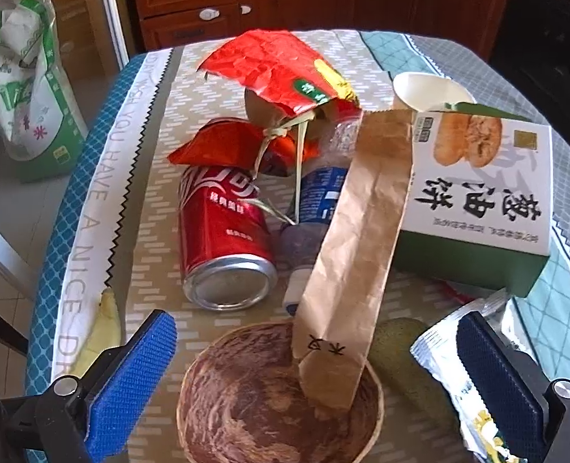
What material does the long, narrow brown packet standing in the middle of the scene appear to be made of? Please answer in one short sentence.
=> It appears to be made of brown paper.
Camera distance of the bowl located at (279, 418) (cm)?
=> About 17.4 centimetres
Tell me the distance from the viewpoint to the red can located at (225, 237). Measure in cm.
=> About 18.4 centimetres
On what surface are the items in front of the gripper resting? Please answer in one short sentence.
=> They are resting on a table covered with a patterned tablecloth.
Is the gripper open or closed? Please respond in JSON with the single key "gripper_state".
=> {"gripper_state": "open"}
